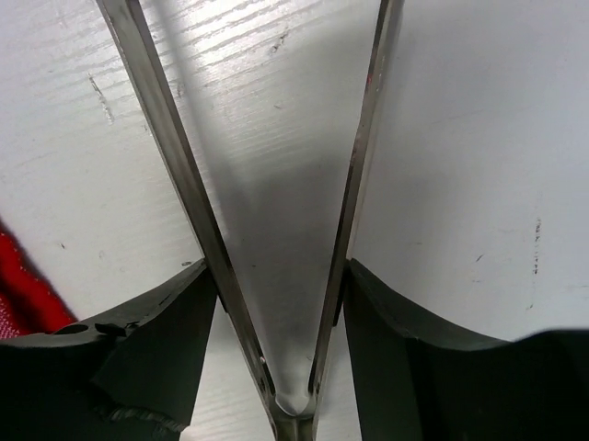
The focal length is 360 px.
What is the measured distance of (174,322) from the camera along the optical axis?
97 millimetres

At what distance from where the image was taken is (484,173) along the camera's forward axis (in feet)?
0.430

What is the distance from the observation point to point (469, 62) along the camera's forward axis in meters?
0.115

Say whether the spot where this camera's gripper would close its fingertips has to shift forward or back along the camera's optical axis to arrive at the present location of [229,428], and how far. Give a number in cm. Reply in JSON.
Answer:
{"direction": "forward", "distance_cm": 4.5}

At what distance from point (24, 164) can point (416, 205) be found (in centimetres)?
14.7

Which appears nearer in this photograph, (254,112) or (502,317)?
(254,112)

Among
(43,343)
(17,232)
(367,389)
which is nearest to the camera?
(43,343)

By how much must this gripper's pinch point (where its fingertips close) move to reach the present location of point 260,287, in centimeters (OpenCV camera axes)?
(-0.8, 1.0, 0.5)

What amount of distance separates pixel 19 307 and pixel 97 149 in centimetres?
7.9

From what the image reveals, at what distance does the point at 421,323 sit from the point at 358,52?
8.5 centimetres

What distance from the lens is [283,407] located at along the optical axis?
7.36 inches

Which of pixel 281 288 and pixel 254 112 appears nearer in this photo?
pixel 254 112

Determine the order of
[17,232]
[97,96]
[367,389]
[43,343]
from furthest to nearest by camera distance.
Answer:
[17,232], [97,96], [367,389], [43,343]

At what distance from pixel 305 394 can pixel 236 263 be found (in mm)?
84

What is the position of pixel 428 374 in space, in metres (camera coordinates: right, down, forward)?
(0.021, 0.023, 0.055)

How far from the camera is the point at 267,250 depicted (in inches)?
5.75

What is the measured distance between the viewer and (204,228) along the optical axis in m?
0.139

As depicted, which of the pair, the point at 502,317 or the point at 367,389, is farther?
the point at 502,317

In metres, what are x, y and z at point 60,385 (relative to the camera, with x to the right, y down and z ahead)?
(-0.035, 0.024, 0.053)

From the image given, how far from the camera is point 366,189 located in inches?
5.29

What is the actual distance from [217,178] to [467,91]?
0.091 meters

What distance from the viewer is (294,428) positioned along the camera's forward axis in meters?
0.190

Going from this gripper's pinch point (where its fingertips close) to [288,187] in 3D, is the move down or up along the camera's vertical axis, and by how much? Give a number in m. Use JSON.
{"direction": "up", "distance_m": 0.031}

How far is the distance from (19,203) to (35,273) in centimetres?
3.2

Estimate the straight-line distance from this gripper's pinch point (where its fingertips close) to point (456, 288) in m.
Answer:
0.076

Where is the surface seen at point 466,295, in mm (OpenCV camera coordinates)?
(74, 30, 155)

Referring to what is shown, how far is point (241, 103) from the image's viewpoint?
122mm
